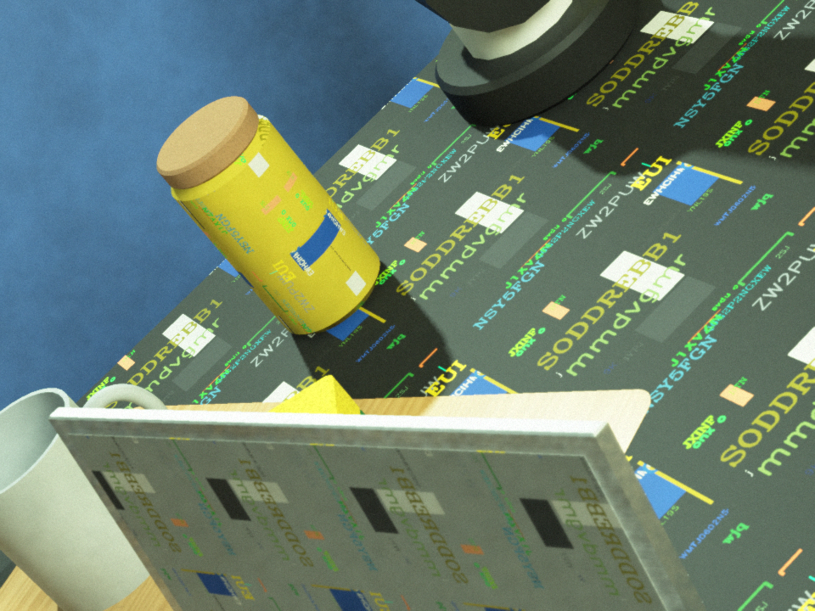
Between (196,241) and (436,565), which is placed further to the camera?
(196,241)

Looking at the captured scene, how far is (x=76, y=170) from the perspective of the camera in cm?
159.0

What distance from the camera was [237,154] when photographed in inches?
47.71

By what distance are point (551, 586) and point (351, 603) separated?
5.05 inches

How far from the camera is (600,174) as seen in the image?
4.018 ft

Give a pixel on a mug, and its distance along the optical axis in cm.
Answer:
[62,506], 116.0 cm

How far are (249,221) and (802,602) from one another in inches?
18.42

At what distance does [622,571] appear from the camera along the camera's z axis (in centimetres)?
72.2

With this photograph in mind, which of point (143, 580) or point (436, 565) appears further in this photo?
point (143, 580)

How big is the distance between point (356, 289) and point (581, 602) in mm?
537

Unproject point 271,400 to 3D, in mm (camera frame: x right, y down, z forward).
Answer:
(-82, 58, 1258)

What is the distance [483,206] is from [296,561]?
45.6 centimetres

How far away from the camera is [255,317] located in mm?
1347

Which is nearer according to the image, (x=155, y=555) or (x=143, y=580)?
(x=155, y=555)

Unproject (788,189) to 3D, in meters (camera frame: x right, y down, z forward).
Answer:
(0.201, -0.061, 1.102)

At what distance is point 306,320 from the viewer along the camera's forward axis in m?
1.270

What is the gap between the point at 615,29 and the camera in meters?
1.310

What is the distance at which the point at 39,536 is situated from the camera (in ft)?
3.821
